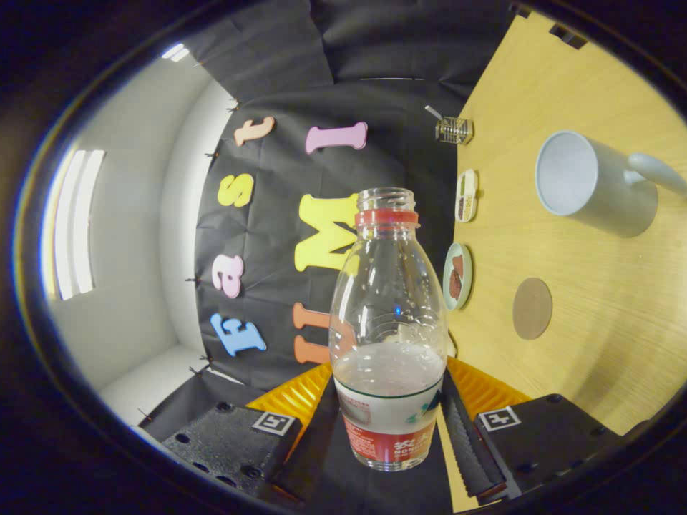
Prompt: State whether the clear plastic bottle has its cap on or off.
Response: Cap off

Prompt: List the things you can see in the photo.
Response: There is a plastic bottle, a gripper, a pale mug, a round brown coaster, small dishes, a small jar-like container, a wooden table, colourful letters and a black backdrop.

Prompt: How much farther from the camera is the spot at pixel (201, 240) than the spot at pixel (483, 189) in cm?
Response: 67.4cm

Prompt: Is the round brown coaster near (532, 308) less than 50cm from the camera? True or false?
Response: true

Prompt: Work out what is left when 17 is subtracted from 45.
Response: Subtracting 17 from 45 leaves 28.

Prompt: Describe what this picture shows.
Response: A gripper holds a clear plastic bottle beside a wooden table with a mug and small dishes, in front of a black backdrop decorated with colourful letters.

